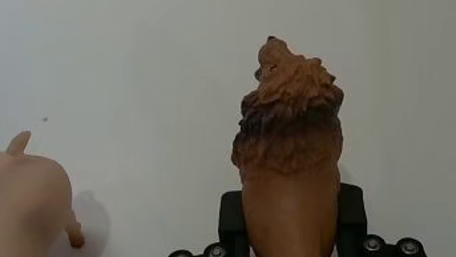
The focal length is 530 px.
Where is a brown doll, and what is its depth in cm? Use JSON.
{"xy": [287, 144], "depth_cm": 15.4}
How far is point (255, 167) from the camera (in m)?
0.155
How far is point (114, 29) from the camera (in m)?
0.247
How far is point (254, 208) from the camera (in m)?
0.153
